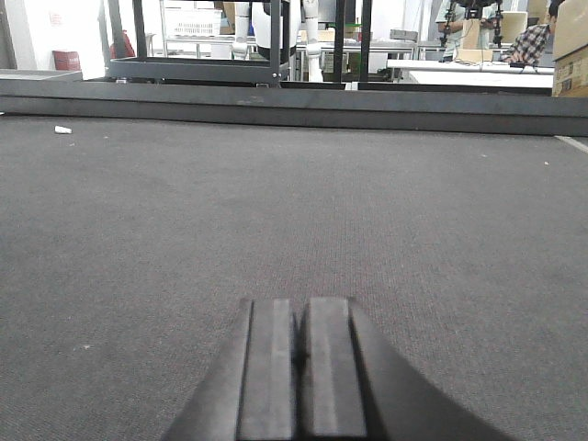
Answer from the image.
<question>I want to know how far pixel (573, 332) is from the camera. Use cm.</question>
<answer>34.3 centimeters</answer>
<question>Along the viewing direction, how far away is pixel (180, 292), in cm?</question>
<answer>38.8 centimeters</answer>
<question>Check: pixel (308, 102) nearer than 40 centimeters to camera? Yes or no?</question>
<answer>No</answer>
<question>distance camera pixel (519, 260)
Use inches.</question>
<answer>17.5 inches</answer>
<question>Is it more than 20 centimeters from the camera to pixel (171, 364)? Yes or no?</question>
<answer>Yes</answer>
